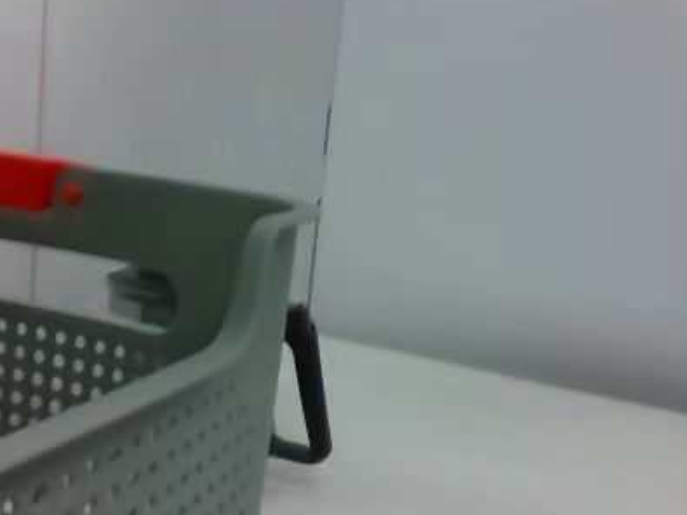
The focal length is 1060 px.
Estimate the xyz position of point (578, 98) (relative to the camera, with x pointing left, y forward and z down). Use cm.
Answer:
(-20.0, 93.2, -13.7)

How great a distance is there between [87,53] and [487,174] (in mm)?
424

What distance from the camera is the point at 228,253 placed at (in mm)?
407

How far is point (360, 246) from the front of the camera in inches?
39.65

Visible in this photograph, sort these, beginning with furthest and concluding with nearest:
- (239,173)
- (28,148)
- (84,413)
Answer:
(239,173) → (28,148) → (84,413)

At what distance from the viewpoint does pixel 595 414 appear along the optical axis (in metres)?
0.84

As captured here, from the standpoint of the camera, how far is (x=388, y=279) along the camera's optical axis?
3.287ft

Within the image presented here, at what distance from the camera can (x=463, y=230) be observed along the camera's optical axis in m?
0.97

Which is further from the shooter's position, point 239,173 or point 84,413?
point 239,173

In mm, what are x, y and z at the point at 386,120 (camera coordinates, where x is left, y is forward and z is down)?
(-40, 985, -126)

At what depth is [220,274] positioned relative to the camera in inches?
16.13

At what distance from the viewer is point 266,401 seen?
37.0 cm

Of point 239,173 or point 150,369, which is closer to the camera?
point 150,369

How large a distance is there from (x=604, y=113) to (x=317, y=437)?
17.94 inches

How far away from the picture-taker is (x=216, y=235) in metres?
0.41

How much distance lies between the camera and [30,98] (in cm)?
61.4

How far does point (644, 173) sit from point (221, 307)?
1.969ft

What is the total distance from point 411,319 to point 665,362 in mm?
223

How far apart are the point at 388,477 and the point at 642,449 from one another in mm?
215

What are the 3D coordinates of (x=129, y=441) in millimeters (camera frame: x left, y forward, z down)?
(55, 270, 47)

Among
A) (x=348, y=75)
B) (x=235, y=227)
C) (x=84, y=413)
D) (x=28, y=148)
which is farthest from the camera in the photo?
(x=348, y=75)

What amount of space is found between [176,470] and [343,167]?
28.31 inches

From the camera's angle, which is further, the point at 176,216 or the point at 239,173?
the point at 239,173
